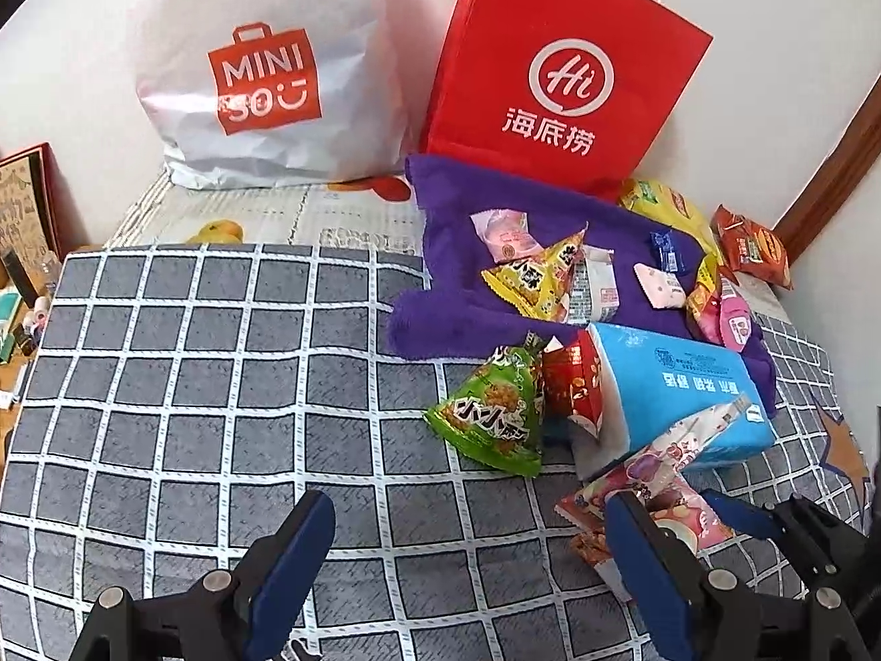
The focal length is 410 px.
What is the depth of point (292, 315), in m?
0.25
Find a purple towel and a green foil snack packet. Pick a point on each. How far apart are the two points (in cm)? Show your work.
Purple towel: at (453, 319), depth ≈ 24.1 cm
Green foil snack packet: at (490, 419), depth ≈ 22.4 cm
Offset in the image plane ≈ 6.1 cm
Depth offset = 24.1 - 22.4 = 1.7 cm
Distance = √(offset in the image plane² + depth offset²) = √(6.1² + 1.7²) = 6.3 cm
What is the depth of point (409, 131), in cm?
36.4
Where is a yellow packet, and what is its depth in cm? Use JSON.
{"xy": [535, 283], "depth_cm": 29.1}
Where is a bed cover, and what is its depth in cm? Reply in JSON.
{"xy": [479, 657], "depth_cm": 16.7}
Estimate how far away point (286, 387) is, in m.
0.22
